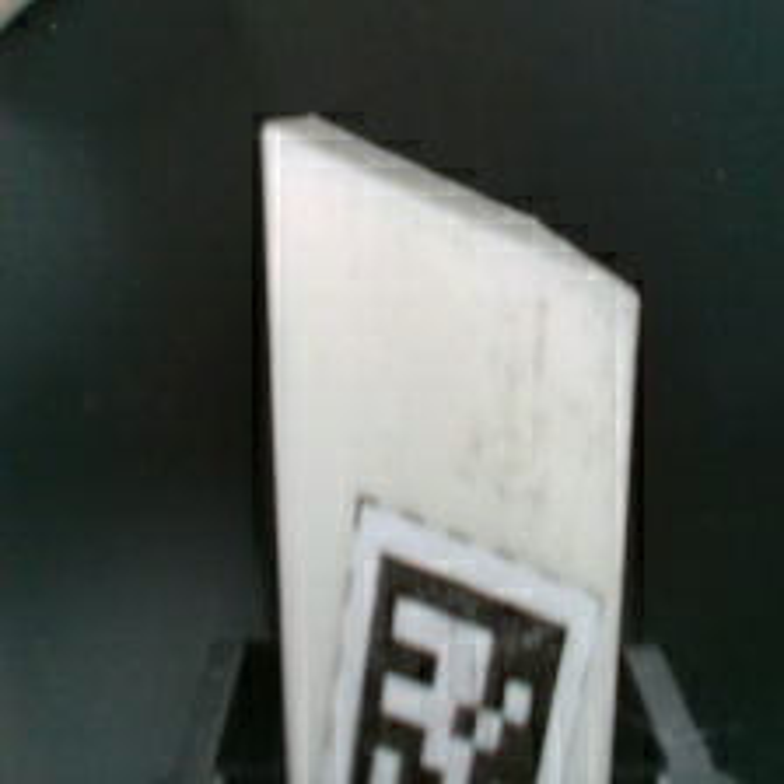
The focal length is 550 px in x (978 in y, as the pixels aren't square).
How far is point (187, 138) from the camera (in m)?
0.081
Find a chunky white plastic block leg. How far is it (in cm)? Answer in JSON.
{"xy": [453, 379], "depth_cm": 5.3}
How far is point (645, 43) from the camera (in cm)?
8.3
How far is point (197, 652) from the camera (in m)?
0.094
